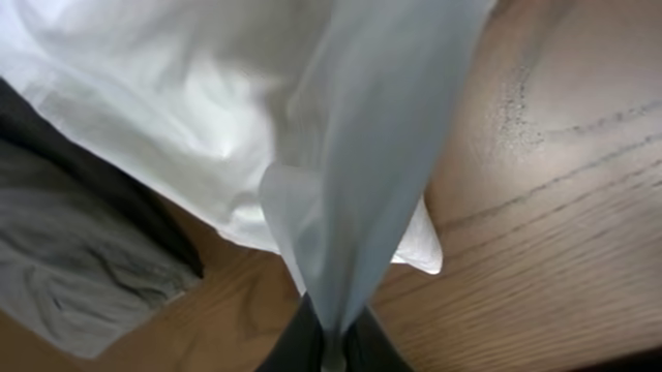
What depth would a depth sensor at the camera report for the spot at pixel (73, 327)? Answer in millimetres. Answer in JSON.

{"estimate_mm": 293}

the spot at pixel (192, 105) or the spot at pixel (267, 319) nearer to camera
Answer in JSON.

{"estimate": "spot at pixel (192, 105)"}

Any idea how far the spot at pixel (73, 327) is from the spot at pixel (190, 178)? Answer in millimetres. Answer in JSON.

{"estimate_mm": 203}

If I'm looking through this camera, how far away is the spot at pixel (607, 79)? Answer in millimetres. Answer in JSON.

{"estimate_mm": 136}

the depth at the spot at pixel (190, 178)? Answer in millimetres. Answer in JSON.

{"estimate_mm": 217}

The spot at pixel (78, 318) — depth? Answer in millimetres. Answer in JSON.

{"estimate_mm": 287}

